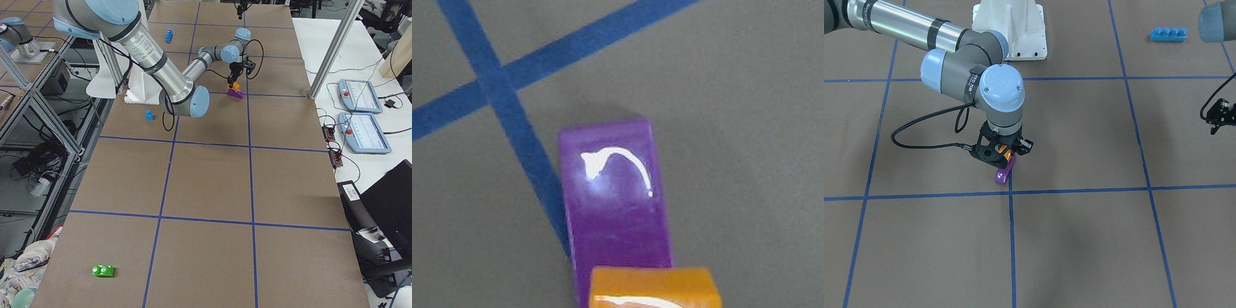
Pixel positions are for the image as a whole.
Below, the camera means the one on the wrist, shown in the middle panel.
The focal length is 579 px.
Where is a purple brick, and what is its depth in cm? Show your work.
Location: (610, 194)
Opposite edges: (568, 229), (666, 214)
Apparent size = √((666 − 568)² + (229 − 214)²) = 99 px
Physical size ≈ 3.2 cm
Depth = focal length × physical size ÷ apparent size = 579 × 3.2 ÷ 99 = 18.7 cm
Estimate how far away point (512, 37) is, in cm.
20.8
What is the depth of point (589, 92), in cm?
21.0
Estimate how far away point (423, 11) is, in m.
0.207
